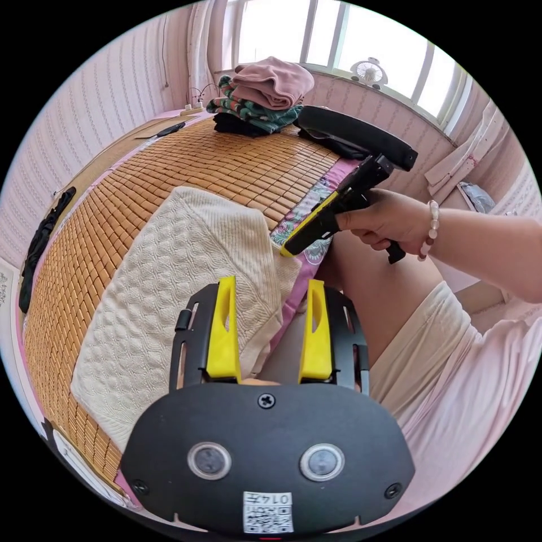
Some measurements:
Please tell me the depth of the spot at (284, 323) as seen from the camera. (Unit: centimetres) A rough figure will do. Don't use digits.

Twenty-eight centimetres.

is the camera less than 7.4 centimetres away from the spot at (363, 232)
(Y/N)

N.

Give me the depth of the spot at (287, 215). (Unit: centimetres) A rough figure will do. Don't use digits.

Thirty-three centimetres.

